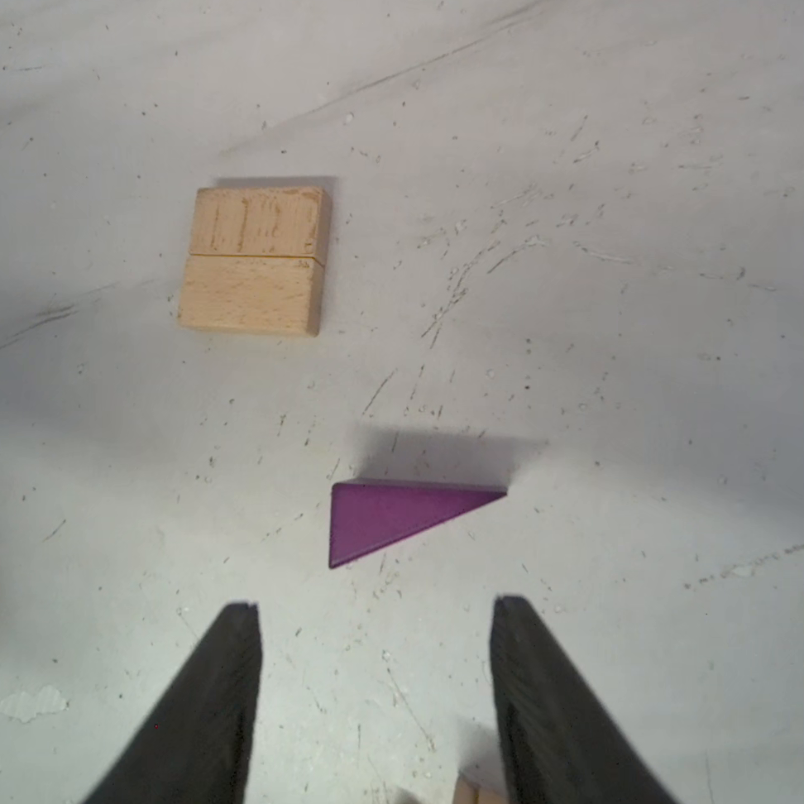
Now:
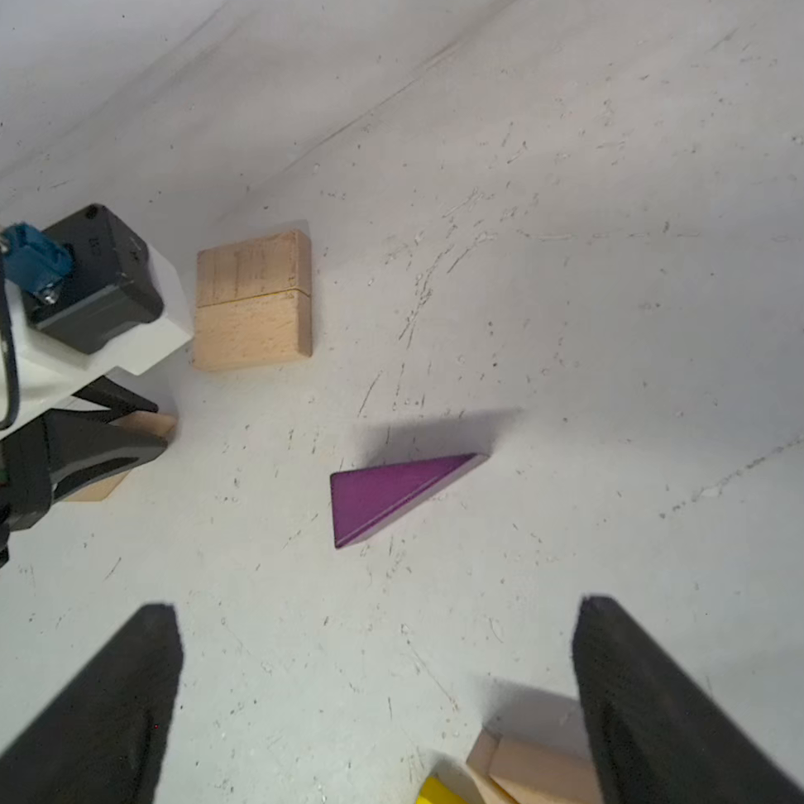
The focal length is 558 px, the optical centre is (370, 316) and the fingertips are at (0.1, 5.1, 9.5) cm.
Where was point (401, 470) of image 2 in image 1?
[416, 495]
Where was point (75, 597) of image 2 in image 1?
[6, 554]
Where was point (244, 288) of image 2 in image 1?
[250, 243]
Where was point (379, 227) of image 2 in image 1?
[415, 204]
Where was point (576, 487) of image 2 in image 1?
[597, 538]
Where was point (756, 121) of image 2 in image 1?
out of view
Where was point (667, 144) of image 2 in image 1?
[758, 180]
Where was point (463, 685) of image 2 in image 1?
[443, 725]
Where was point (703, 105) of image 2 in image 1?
out of view
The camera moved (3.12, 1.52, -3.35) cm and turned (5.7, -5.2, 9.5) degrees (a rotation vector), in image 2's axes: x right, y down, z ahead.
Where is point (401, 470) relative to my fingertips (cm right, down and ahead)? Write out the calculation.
Same point in image 1: (416, 495)
Lens distortion: small
With the camera's turn undone = (416, 495) rotated by (-5.7, 5.2, -9.5) degrees = (505, 546)
Disparity in x = 505 - 401 = 104 px
Pixels from centre = 505 - 370 = 135 px
Depth = (focal length * move right - pixels from centre * move ahead) / disparity = (558 * 3.12 - 135 * (-3.35)) / 104 = (1740.96 - (-452.25)) / 104 = 2193.21 / 104 = 21.1 cm
Right of the camera: about 1.1 cm
Down from the camera: about 5.4 cm
Offset = (right, down, depth) - fingertips = (1.1, 5.4, 21.1) - (0.1, 5.1, 9.5) = (1.0, 0.3, 11.6) cm
Would the fingertips close on that exact spot? no
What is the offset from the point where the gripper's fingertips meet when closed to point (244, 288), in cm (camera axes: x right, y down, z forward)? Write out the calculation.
Same point in image 1: (250, 243)
Lens distortion: small
With the camera's turn undone = (250, 243) rotated by (-5.7, 5.2, -9.5) degrees = (297, 316)
Disparity in x = 297 - 244 = 53 px
Pixels from centre = 297 - 370 = -73 px
Depth = (focal length * move right - pixels from centre * move ahead) / disparity = (558 * 3.12 - (-73) * (-3.35)) / 53 = (1740.96 - 244.55) / 53 = 1496.41 / 53 = 28.2 cm
Right of the camera = (x - centre x) * depth / focal length = (244 - 370) * 28.2 / 558 = -6.4 cm
Down from the camera = (y - centre y) * depth / focal length = (288 - 316) * 28.2 / 558 = -1.4 cm
Offset = (right, down, depth) - fingertips = (-6.4, -1.4, 28.2) - (0.1, 5.1, 9.5) = (-6.5, -6.5, 18.7) cm
Would the fingertips close on that exact spot? no
